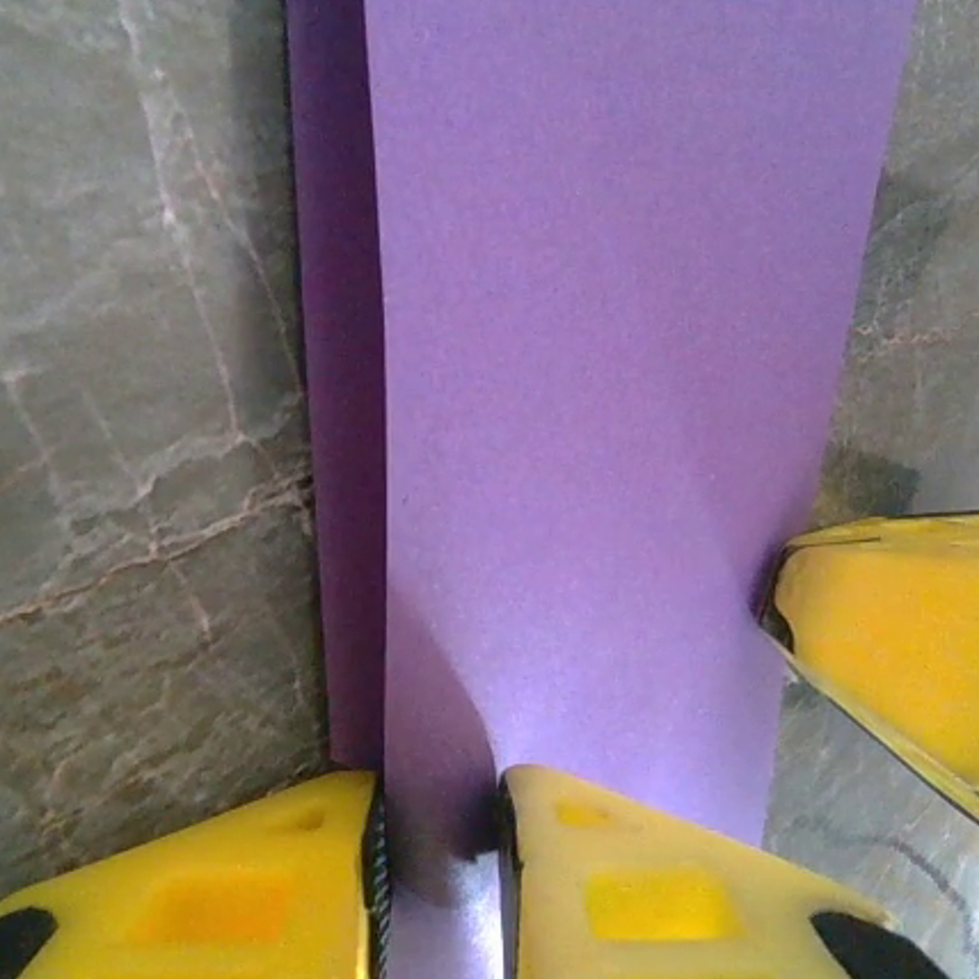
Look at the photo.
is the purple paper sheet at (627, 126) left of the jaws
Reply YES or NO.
NO

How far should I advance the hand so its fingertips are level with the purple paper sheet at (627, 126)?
About 1.2 inches

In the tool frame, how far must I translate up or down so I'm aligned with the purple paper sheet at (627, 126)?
2.5 inches up

